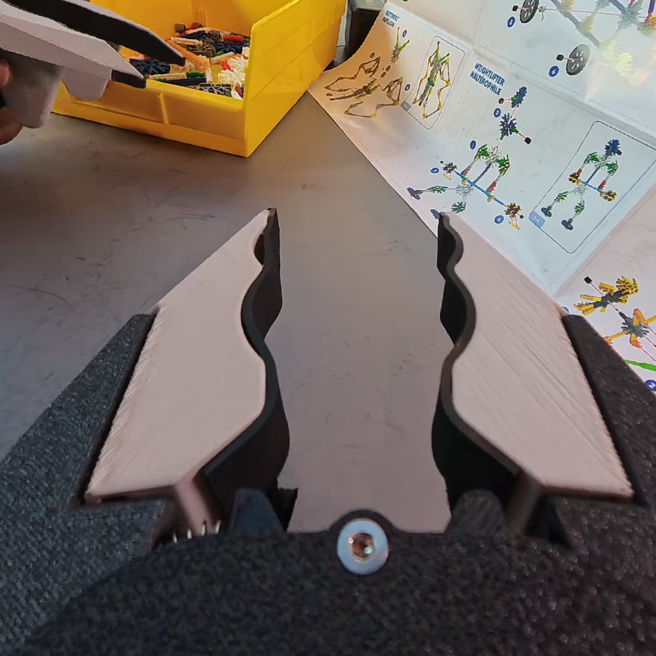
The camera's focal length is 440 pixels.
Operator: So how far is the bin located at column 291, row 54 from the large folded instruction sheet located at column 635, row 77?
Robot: ~25.5 cm
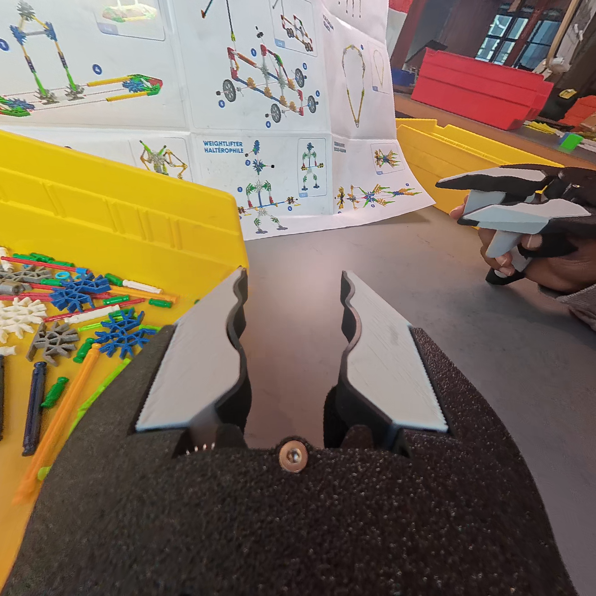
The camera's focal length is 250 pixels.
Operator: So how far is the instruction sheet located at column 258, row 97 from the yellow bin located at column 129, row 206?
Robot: ~21.1 cm
